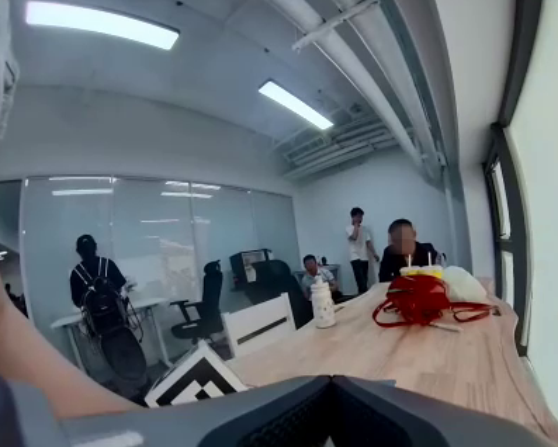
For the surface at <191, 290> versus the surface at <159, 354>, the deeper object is the surface at <191, 290>.
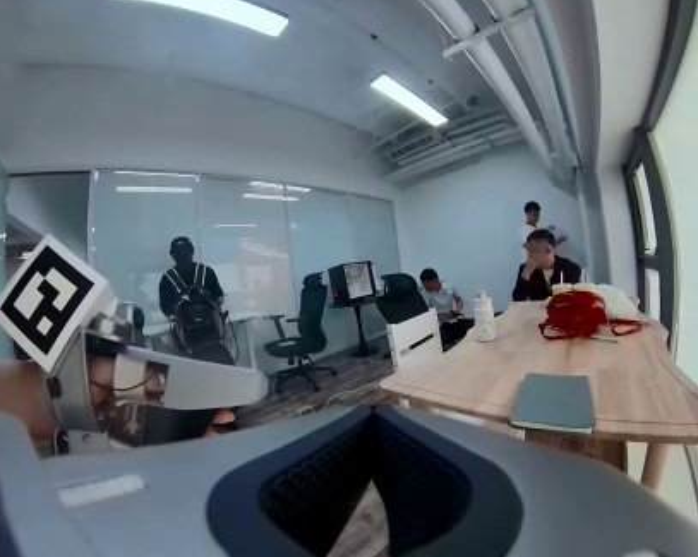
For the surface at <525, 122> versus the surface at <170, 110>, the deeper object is the surface at <170, 110>.
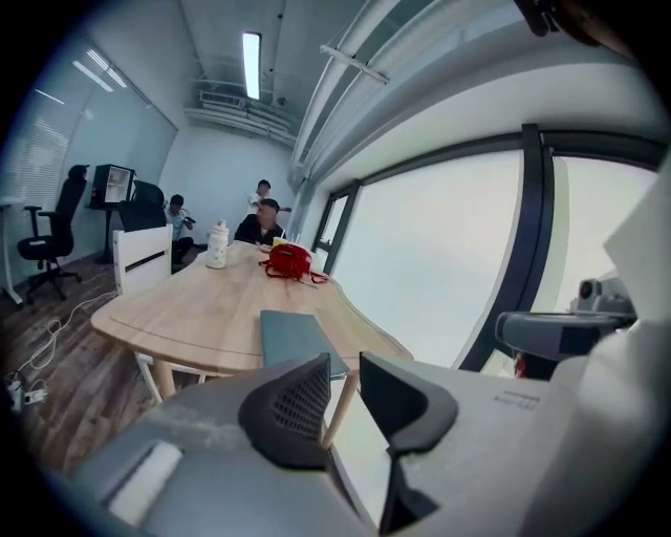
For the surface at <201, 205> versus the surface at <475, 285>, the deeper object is the surface at <201, 205>.
